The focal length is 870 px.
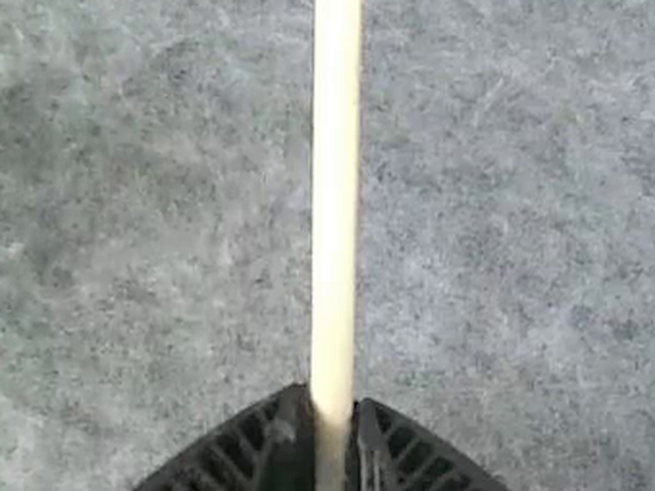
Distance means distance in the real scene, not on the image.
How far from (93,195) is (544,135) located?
106 millimetres

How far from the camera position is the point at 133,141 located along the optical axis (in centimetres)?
20.5

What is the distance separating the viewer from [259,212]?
19.8 centimetres

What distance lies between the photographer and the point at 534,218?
19.9 cm

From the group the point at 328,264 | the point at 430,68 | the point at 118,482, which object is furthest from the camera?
the point at 430,68

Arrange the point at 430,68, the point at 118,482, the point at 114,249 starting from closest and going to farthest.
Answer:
the point at 118,482
the point at 114,249
the point at 430,68

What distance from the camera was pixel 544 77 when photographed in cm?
21.8

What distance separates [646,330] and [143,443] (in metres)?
0.109

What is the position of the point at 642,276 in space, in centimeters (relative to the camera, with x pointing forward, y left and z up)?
(19.3, -7.2, -0.7)

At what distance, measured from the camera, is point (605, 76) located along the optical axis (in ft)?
0.718

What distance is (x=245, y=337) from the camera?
0.184 m

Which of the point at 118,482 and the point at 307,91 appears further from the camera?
the point at 307,91

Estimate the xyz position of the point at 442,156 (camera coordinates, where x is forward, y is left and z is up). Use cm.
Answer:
(20.6, -2.7, 2.1)

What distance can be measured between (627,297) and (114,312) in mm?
112

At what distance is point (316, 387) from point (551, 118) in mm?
114

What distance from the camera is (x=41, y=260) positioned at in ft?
0.625

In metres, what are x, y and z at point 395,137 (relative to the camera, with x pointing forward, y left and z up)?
(0.209, -0.016, 0.026)

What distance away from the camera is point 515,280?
0.630ft

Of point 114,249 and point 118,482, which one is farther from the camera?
point 114,249

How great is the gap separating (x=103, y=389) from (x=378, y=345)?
5.7 cm

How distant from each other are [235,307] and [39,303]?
4.0cm

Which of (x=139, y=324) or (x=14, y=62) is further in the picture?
(x=14, y=62)

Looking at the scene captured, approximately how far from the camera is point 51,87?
0.694 ft
